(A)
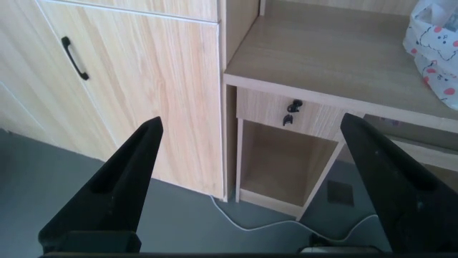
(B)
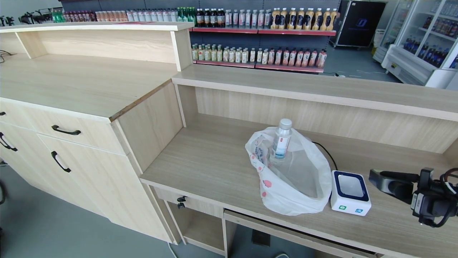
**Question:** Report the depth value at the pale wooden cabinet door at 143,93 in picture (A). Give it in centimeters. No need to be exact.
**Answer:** 67

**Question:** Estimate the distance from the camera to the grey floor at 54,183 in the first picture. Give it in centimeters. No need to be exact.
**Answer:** 117

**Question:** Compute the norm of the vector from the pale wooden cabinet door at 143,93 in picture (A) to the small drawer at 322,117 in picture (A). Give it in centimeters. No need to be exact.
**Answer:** 49

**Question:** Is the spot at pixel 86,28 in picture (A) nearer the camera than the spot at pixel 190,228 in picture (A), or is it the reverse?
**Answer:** spot at pixel 86,28 in picture (A)

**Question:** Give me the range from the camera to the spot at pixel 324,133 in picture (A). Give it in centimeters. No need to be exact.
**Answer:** 59

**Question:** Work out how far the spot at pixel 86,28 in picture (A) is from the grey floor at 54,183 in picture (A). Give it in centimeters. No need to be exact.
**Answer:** 95

